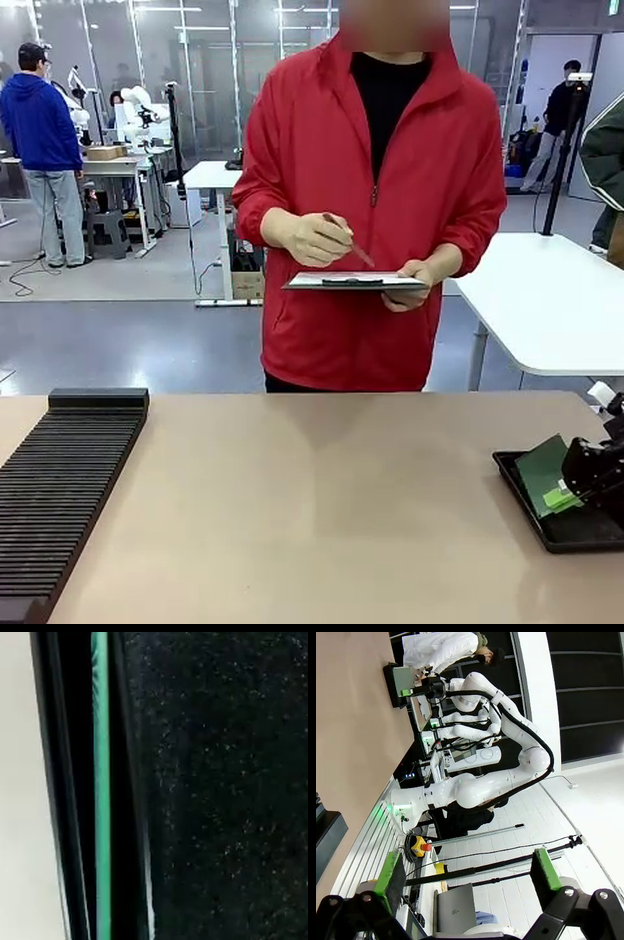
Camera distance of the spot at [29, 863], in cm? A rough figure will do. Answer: Roughly 24cm from the viewpoint.
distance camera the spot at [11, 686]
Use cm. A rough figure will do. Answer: Its depth is about 22cm.
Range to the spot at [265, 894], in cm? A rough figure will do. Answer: The depth is 14cm.
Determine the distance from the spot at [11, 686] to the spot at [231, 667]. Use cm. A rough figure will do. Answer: It comes to 12cm.
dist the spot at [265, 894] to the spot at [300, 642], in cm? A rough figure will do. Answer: Around 7cm, point to point.
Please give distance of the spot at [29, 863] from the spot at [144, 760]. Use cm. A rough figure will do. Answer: It's about 10cm.
